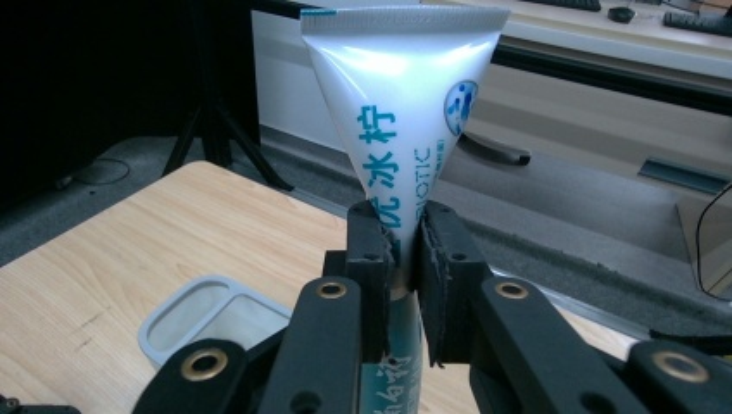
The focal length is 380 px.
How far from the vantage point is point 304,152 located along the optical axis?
1.774 m

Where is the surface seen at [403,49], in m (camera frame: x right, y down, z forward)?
(0.008, -0.033, 0.079)

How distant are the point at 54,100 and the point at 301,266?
1330 millimetres

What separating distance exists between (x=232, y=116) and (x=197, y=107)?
131 millimetres

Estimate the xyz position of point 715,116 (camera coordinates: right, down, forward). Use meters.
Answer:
(0.964, -0.249, 1.027)

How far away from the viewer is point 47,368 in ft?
1.132

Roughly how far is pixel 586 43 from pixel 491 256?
718 millimetres

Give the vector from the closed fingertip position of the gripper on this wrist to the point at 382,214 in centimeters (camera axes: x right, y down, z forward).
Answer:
(-0.5, -0.5, -2.0)

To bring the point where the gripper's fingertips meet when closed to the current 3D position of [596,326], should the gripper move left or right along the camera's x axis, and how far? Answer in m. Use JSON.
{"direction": "right", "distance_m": 0.256}

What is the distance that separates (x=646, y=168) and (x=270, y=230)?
4.027 ft

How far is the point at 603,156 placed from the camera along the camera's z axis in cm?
121.7

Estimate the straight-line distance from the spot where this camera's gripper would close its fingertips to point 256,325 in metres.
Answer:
0.223

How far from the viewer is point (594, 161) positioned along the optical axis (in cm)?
123.8

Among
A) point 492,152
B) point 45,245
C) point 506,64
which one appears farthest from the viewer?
point 492,152

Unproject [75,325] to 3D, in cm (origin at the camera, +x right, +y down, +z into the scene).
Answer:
(-29.7, 12.1, 38.1)

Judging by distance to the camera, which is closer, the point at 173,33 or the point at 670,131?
the point at 670,131

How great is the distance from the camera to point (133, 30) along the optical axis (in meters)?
1.375

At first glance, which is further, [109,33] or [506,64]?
[109,33]

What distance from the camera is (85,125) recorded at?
4.551 feet

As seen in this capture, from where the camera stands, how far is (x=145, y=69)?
1483 mm

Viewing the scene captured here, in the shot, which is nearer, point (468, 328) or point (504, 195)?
point (468, 328)

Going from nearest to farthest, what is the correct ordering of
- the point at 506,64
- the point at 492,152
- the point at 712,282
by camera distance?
the point at 506,64 → the point at 712,282 → the point at 492,152

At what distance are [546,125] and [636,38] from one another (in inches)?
13.22

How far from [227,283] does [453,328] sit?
0.258 metres

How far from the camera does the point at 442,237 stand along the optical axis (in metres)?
0.084

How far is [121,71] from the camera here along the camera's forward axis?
4.627ft

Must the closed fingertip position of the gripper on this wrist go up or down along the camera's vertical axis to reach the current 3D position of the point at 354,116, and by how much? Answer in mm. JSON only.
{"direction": "up", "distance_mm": 27}
